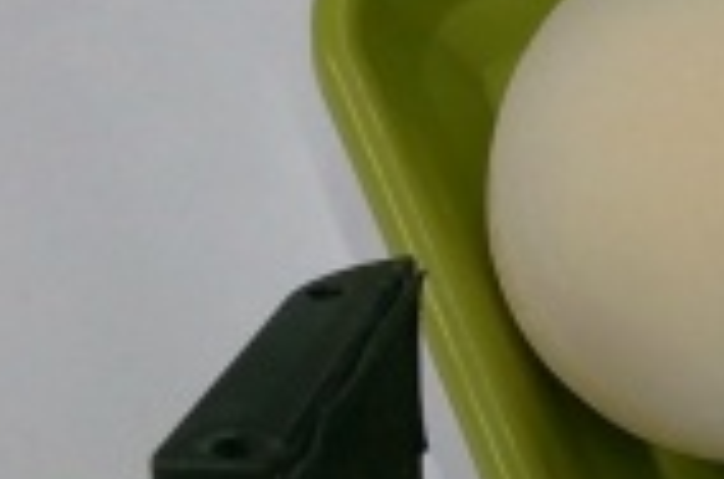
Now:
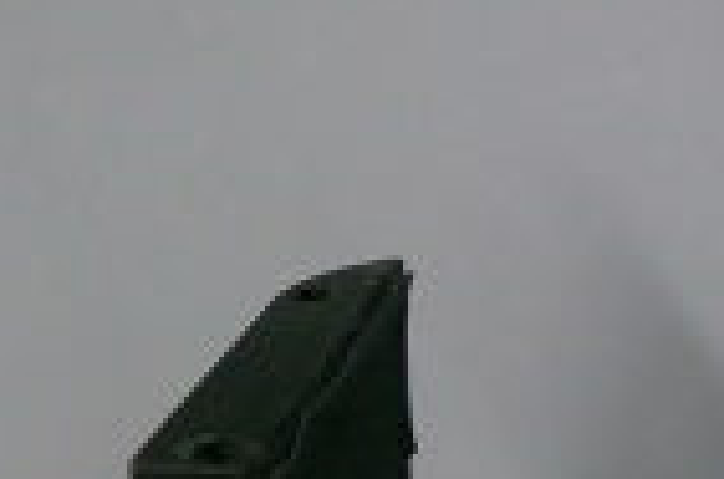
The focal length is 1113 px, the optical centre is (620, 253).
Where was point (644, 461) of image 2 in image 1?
out of view
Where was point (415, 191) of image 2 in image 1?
out of view
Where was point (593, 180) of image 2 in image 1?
out of view
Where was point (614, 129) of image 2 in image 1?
out of view
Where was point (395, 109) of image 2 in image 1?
out of view
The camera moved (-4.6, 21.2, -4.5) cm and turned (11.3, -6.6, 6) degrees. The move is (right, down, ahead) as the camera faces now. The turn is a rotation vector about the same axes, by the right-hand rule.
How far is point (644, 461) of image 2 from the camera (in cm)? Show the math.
In image 1: out of view, so can't triangulate
Depth ~ 14.0 cm
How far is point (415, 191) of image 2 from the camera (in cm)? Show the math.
In image 1: out of view, so can't triangulate
Depth ~ 16.3 cm
